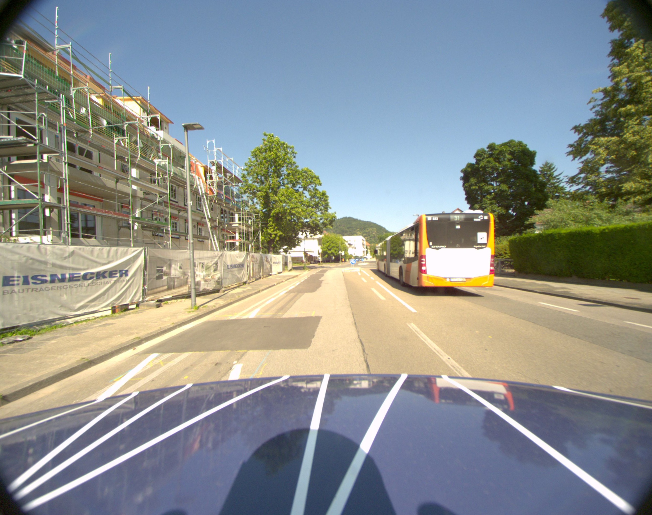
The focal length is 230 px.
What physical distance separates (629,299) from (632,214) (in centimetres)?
795

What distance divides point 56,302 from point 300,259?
172 ft

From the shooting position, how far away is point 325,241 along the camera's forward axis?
62058mm

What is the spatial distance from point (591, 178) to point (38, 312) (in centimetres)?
2740

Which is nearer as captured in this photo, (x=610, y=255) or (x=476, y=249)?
(x=476, y=249)

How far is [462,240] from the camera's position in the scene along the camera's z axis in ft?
24.4

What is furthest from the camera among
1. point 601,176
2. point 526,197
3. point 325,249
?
point 325,249

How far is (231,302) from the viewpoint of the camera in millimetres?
9151

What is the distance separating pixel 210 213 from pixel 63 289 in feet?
63.3

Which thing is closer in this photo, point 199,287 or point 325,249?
point 199,287

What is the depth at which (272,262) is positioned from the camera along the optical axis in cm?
2121

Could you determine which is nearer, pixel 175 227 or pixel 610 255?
pixel 610 255

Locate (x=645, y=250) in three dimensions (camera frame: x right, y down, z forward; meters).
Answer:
(11.01, -0.32, 7.92)

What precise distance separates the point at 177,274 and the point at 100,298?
243 cm

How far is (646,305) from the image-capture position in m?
6.42

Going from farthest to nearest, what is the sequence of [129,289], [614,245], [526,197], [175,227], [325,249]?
[325,249] → [526,197] → [175,227] → [614,245] → [129,289]

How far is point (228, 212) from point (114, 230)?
38.1 feet

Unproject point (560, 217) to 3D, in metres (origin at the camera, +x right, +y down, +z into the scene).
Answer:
(11.76, -2.13, 11.54)

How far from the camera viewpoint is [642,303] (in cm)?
655

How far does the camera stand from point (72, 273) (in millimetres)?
5674

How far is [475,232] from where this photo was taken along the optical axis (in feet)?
24.3

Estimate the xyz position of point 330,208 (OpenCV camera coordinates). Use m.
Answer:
(0.43, -7.32, 32.77)

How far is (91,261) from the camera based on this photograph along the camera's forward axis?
19.9ft
